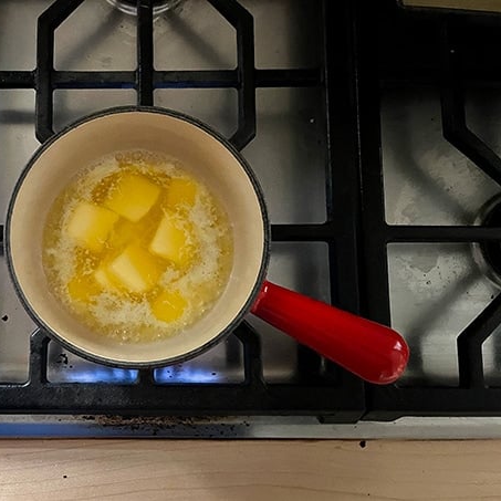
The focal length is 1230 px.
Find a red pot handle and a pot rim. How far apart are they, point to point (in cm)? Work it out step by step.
Red pot handle: pixel (335, 334), depth ≈ 78.4 cm
Pot rim: pixel (223, 329), depth ≈ 78.5 cm
Difference across the image ≈ 7.1 cm
Depth difference = 78.5 − 78.4 = 0.1 cm
Distance = √(difference across the image² + depth difference²) = √(7.1² + 0.1²) = 7.1 cm
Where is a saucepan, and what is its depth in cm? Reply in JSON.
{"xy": [247, 260], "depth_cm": 81.3}
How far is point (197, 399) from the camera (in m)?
0.86
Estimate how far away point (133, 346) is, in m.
0.81
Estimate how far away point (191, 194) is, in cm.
85.1
